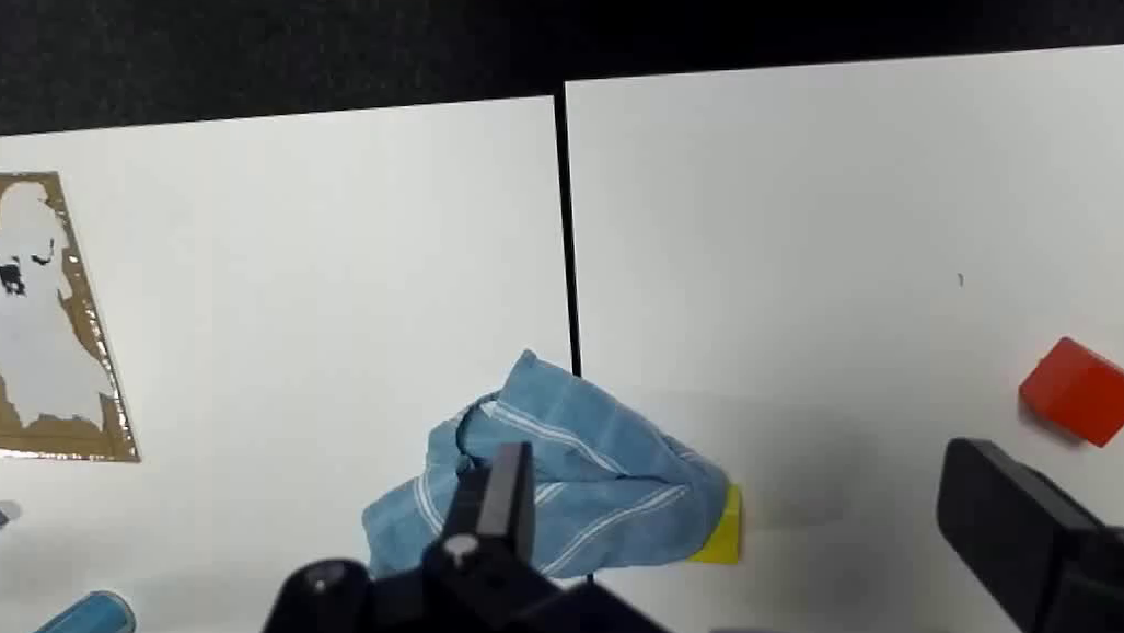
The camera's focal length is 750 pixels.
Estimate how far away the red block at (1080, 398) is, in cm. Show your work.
Actual size: about 5.2 cm
Endpoints: (1061, 427), (1106, 361)
Apparent size = sqrt((1106 - 1061)^2 + (427 - 361)^2) = 80 px
Depth = focal length * actual size / apparent size = 750 * 5.2 / 80 = 48.8 cm
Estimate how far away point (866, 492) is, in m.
0.62
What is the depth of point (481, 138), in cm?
58.9
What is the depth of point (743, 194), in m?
0.56
